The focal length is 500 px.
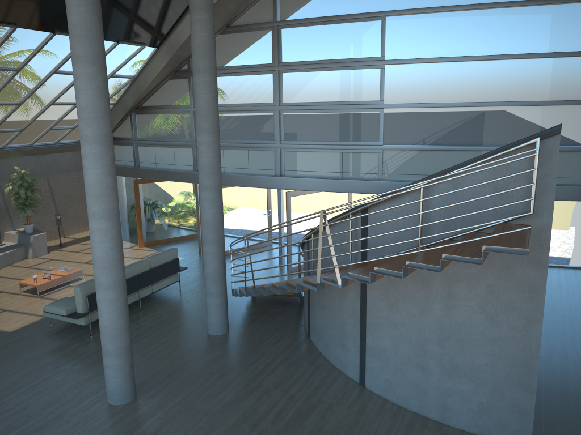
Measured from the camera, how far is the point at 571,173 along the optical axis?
9.94m

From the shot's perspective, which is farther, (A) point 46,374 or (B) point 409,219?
(A) point 46,374

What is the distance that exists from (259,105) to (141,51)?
2860mm

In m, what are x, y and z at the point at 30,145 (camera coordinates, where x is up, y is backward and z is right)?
(1.89, -13.11, -6.76)

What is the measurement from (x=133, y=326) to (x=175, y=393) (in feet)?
8.43

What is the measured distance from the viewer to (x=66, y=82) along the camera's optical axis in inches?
429

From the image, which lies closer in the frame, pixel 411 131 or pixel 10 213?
pixel 411 131

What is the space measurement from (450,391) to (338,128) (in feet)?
21.9

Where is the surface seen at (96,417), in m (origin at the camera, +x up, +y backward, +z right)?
(-2.57, -6.45, -2.49)

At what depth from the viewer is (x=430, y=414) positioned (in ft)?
20.6

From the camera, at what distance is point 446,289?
586cm

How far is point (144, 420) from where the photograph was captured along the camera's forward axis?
6.37 metres

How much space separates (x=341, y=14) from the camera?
10738mm

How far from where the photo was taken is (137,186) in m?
14.1

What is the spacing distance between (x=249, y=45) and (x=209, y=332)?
6.77 meters

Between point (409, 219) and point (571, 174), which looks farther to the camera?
point (571, 174)

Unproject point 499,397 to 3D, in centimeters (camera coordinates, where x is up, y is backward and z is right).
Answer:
(-206, -575, 239)

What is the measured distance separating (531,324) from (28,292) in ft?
32.9

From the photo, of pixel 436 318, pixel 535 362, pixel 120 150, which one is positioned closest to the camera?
pixel 535 362

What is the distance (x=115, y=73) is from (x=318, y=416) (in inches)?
351

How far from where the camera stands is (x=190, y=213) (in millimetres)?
15189

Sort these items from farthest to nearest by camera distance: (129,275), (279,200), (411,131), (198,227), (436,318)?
(198,227) → (279,200) → (411,131) → (129,275) → (436,318)

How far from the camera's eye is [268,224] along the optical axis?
1428cm
